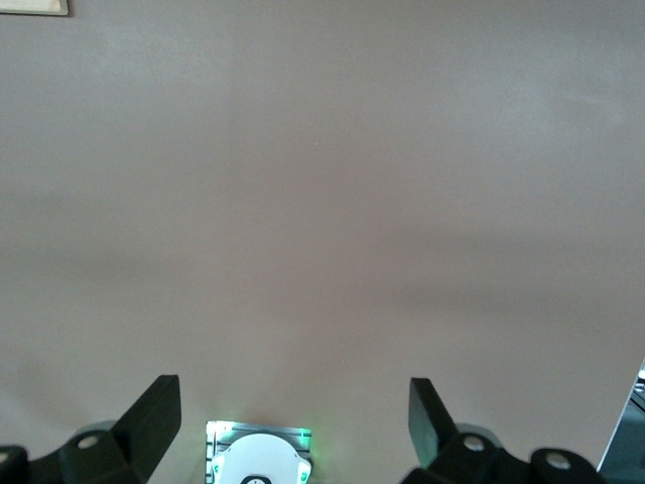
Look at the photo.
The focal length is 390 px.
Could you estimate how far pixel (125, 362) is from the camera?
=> ~69.2 centimeters.
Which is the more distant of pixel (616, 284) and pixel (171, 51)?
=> Pixel (616, 284).
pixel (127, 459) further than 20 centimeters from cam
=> No.
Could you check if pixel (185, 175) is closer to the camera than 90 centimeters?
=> Yes.
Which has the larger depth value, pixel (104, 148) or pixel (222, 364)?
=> Pixel (222, 364).
